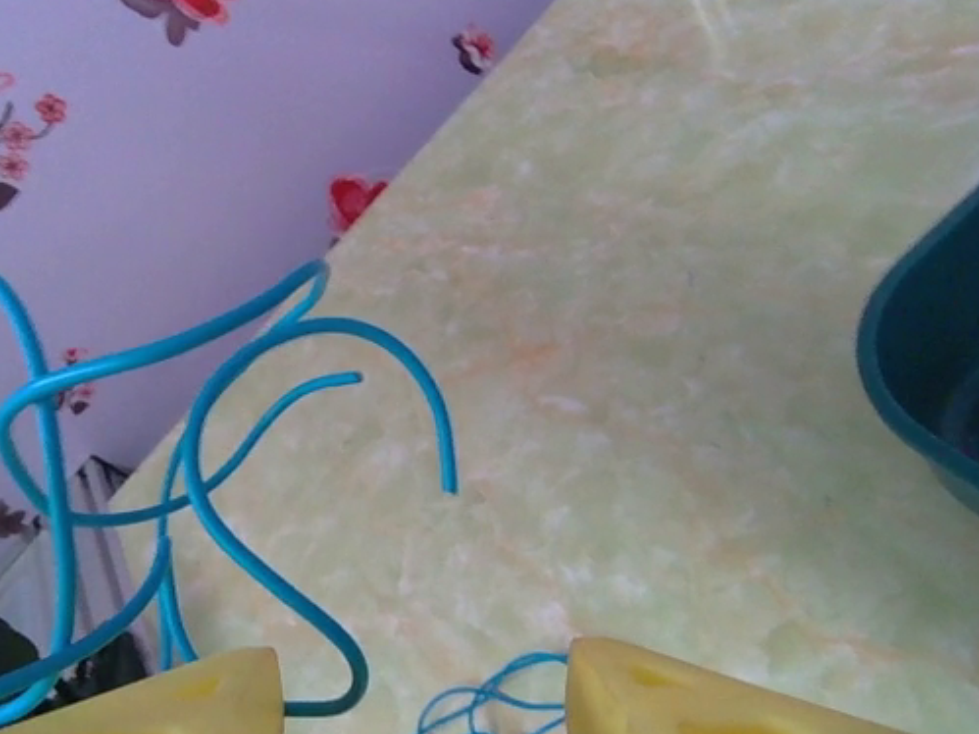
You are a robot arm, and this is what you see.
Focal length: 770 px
fingertip-to-deep teal rectangular tray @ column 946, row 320 lateral offset: 17.6 cm right
approach-axis distance from the fingertips to the deep teal rectangular tray: 16.7 cm
